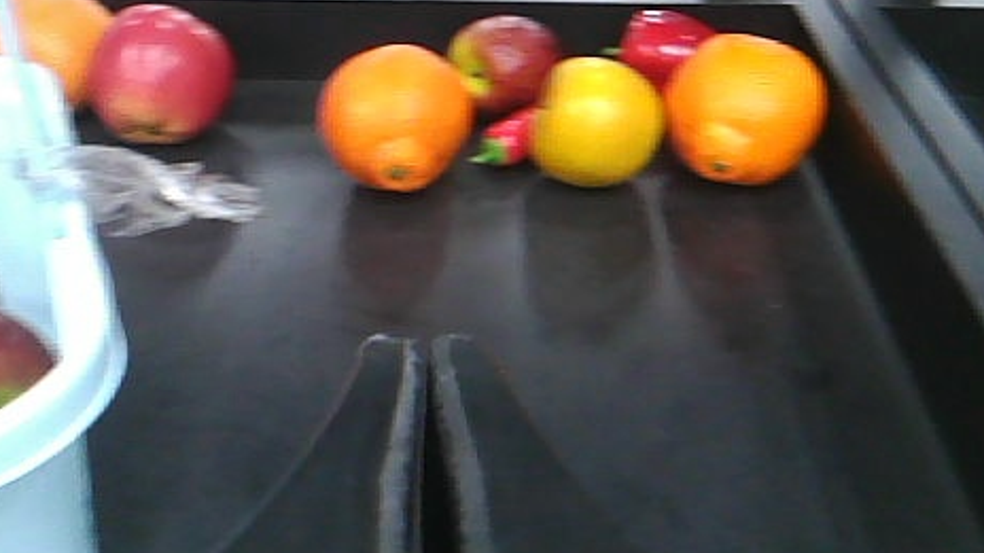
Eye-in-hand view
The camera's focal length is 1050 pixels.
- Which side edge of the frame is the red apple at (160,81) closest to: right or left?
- left
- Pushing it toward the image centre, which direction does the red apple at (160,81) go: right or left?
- right
